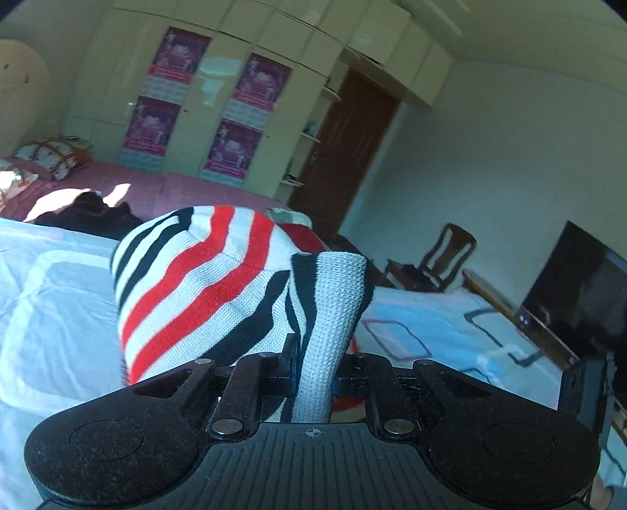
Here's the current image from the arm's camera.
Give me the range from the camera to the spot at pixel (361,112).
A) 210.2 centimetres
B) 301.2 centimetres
B
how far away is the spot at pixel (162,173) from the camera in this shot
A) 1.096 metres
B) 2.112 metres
B
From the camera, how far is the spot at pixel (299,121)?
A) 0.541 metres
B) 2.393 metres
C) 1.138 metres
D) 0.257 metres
B
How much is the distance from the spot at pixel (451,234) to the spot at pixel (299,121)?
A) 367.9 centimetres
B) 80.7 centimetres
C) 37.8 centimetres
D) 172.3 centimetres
D
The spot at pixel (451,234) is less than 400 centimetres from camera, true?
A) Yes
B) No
A
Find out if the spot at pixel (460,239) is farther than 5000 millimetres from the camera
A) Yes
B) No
B
